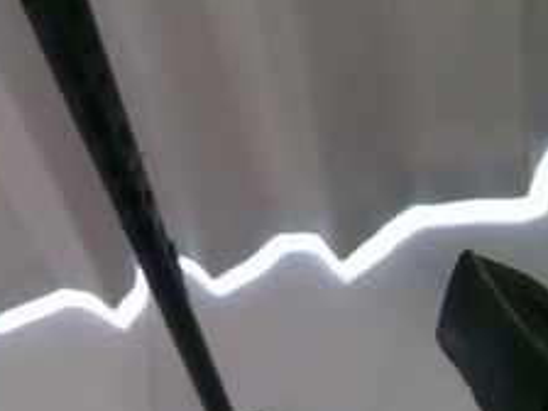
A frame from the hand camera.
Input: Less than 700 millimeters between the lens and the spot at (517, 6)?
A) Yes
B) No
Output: B
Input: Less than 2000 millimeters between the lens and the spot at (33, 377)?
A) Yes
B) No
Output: A
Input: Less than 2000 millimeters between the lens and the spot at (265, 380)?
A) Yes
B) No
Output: A
